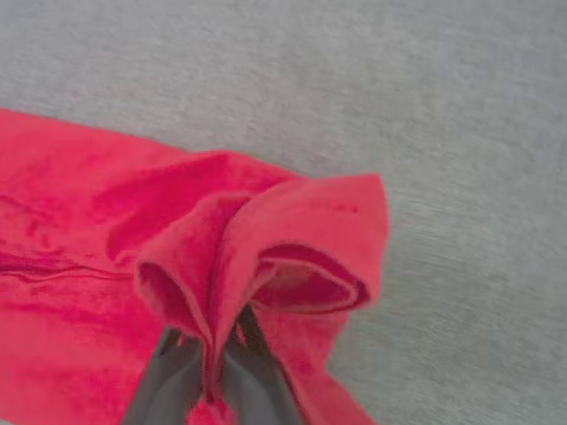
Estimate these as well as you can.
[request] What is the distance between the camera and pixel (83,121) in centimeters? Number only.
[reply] 17.4
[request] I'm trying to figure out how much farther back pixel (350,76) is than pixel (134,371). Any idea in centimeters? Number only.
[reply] 3.4
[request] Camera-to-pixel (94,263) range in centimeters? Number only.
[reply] 15.3
